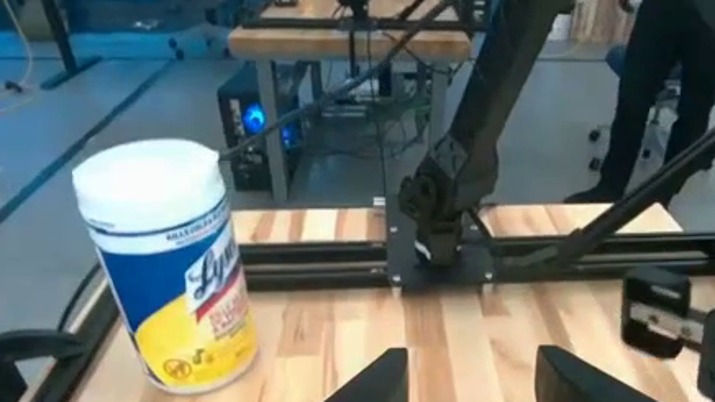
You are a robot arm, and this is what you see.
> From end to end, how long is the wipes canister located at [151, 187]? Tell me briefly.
Around 0.227 m, longest side.
